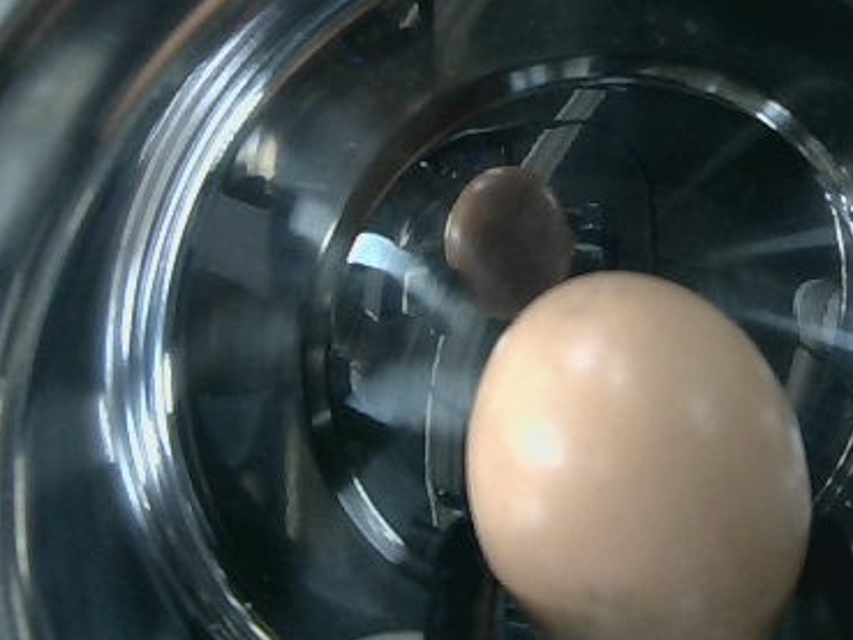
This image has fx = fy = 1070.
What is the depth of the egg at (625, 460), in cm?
14.1
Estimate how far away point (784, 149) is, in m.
0.254
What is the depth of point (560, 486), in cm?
13.6
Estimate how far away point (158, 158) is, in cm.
17.9
